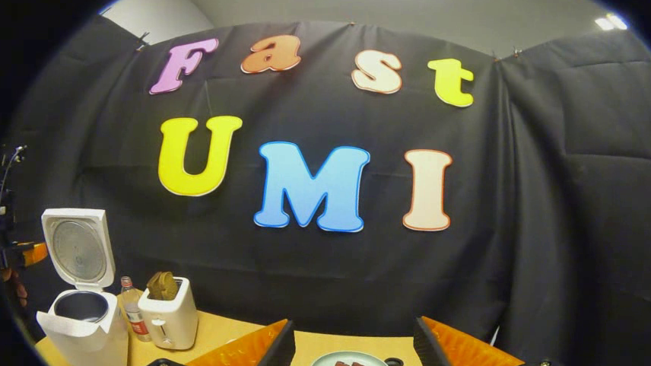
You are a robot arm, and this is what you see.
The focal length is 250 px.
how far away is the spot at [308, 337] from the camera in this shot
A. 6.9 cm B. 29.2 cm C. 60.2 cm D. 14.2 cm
C.
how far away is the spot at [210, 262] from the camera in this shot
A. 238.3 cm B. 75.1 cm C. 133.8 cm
B.
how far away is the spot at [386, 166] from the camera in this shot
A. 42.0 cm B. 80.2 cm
B.
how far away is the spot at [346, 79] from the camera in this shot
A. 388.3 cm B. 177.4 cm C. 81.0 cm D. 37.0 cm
C.
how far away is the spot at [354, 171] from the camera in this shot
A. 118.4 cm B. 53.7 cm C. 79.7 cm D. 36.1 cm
C.
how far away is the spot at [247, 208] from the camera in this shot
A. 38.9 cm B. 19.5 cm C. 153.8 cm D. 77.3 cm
D.
